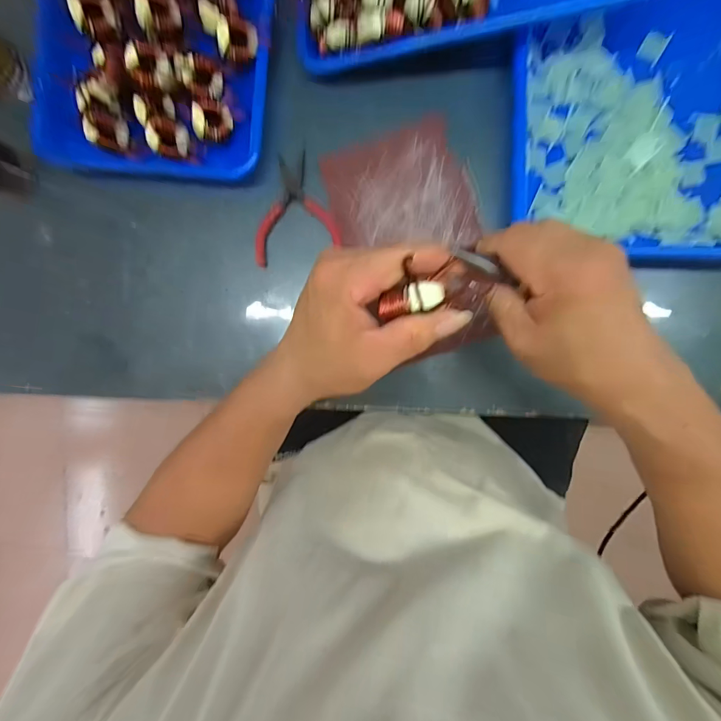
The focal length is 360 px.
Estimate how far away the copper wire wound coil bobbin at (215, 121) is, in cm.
36.6
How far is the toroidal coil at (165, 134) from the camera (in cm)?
36.8
